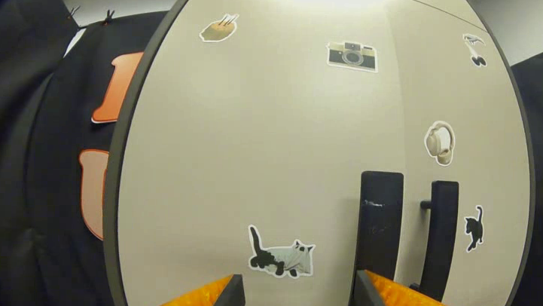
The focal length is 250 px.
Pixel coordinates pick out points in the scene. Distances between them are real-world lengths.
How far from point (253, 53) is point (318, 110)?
10.1 cm

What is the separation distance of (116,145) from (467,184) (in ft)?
1.241

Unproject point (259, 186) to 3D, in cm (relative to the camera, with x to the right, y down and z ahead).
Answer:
(-1.1, 3.2, 20.4)

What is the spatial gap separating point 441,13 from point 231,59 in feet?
1.221

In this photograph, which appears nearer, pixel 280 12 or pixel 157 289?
pixel 157 289

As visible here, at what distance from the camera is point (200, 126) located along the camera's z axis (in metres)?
0.217

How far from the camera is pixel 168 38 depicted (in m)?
0.246

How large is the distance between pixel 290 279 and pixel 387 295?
102 mm

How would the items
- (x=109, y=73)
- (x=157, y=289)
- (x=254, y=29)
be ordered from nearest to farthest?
1. (x=157, y=289)
2. (x=254, y=29)
3. (x=109, y=73)

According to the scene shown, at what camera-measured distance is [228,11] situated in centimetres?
25.8

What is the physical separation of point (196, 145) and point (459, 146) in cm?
27.8

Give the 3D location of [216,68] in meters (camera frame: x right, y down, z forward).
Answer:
(-0.059, -0.099, 0.233)

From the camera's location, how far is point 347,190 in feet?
0.661

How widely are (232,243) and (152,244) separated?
7.9 cm

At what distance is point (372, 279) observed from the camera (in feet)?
0.396

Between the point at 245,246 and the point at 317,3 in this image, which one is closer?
the point at 245,246

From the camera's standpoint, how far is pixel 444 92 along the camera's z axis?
227mm

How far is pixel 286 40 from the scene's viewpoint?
0.797ft

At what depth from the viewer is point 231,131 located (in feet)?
0.708

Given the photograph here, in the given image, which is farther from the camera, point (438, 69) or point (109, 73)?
point (109, 73)

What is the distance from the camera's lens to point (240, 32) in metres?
0.247

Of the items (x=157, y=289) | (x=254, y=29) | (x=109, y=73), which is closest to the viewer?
(x=157, y=289)

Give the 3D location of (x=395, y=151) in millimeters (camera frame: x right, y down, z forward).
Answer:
(118, -3, 209)
